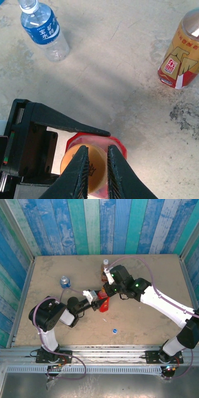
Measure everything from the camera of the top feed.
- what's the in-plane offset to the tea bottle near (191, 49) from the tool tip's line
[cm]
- right: 13.1 cm / up: 2.8 cm
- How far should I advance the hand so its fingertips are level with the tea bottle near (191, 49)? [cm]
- 16.6 cm
